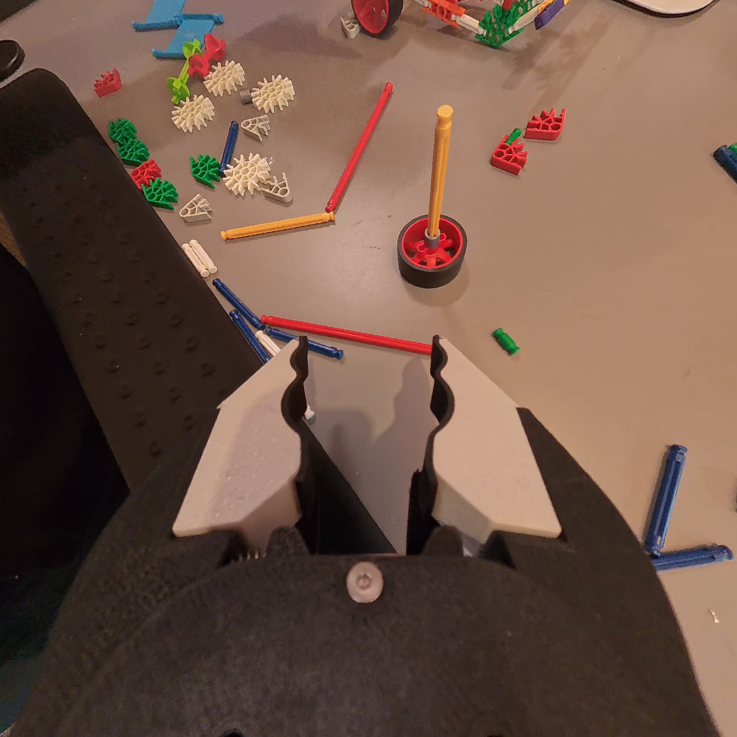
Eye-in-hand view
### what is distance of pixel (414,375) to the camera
19 centimeters

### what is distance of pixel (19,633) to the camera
23 centimeters

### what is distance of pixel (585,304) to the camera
19 centimeters

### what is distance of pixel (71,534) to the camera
19 centimeters

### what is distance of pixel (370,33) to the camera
28 centimeters

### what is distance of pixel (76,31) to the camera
34 centimeters

